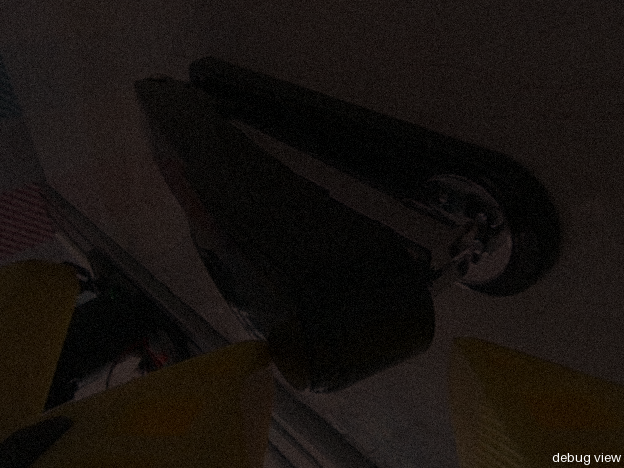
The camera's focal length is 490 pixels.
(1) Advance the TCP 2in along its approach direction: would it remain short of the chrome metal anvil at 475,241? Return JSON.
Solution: {"answer": false}
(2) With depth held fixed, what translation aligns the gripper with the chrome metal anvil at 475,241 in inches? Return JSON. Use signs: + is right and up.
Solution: {"right_in": 1.1, "up_in": 0.3}
